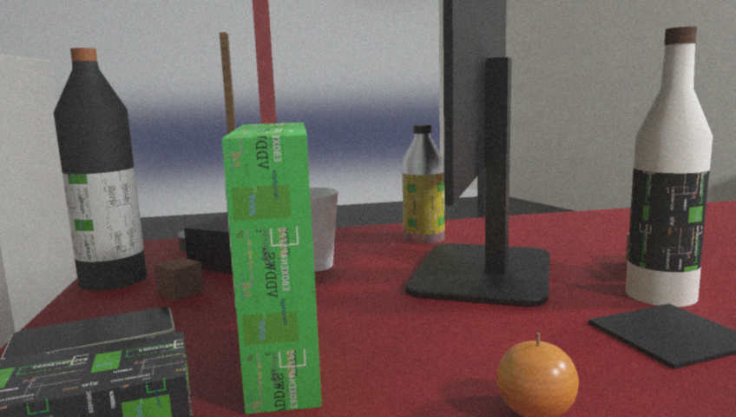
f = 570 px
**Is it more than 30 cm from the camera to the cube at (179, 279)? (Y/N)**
Y

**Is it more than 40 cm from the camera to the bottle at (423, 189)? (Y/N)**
Y

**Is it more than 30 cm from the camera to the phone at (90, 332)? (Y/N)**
Y

